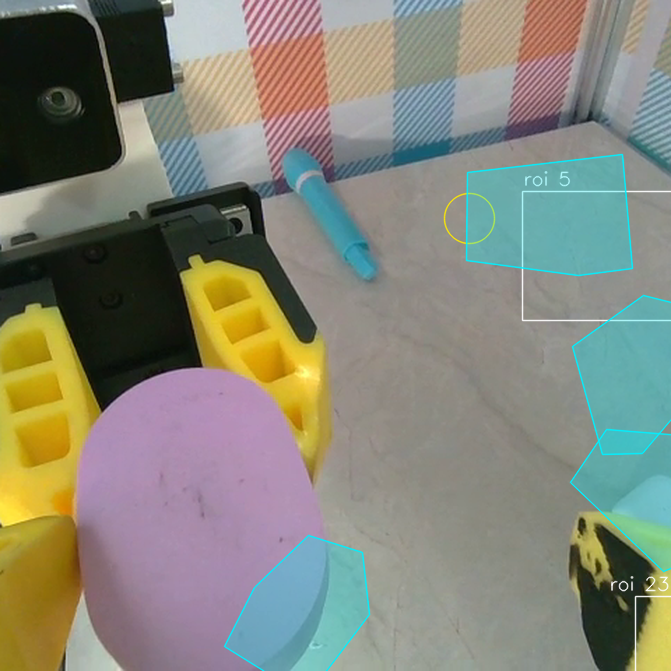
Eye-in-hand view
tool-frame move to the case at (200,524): 2 cm left; 1 cm up; 0 cm back
